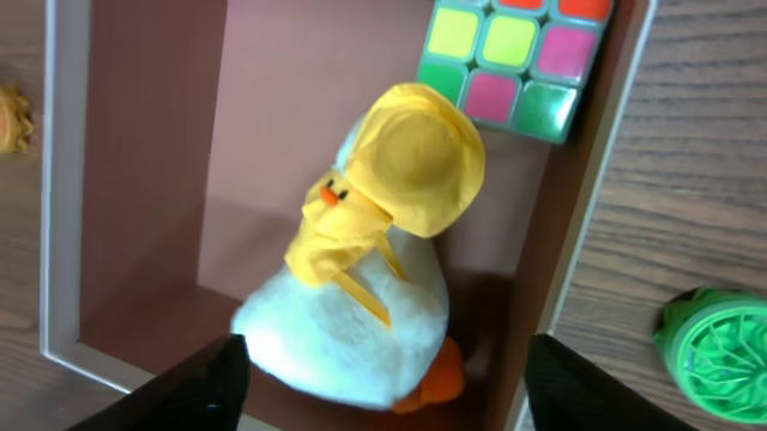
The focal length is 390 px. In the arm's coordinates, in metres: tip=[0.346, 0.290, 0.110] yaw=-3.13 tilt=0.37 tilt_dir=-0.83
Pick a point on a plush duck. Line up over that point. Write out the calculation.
Plush duck: pixel (360, 275)
Spot straight below the gripper: (415, 285)
Offset right in the image ~ -0.020 m
Offset up in the image ~ 0.003 m
Image right, in the arm's axes = (cos(yaw), sin(yaw)) = (cos(-3.13), sin(-3.13)) = (-1.000, -0.012)
Image up, in the arm's axes = (-sin(yaw), cos(yaw)) = (0.012, -1.000)
Move = offset right * image right + offset up * image up = -0.020 * (-1.000, -0.012) + 0.003 * (0.012, -1.000) = (0.020, -0.003) m
Goal = tip + move = (0.346, 0.290) + (0.020, -0.003) = (0.366, 0.287) m
Length of the move = sqrt(0.020**2 + (-0.003)**2) = 0.02022 m
Lined up to begin with (within 0.02 m)? 0.02022 >= 0.02, so no
